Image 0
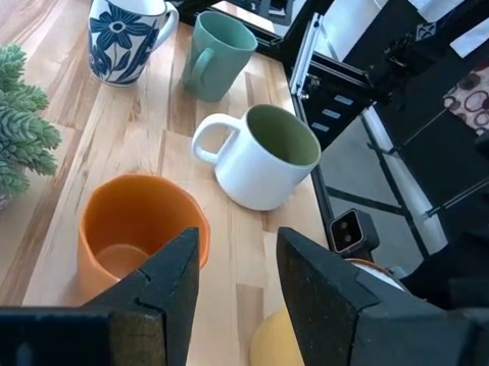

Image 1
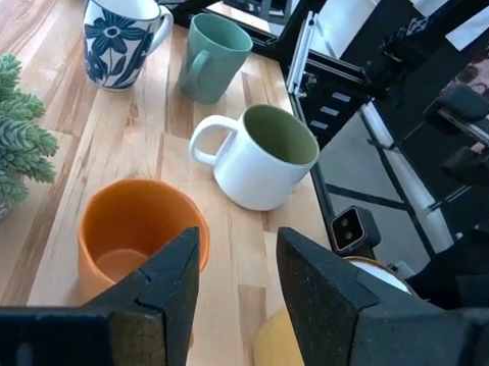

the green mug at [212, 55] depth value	17.1 inches
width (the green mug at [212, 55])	3.0 inches
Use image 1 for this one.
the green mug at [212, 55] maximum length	4.9 inches
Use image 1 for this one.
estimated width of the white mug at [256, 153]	4.6 inches
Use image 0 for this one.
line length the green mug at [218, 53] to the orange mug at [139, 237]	10.6 inches
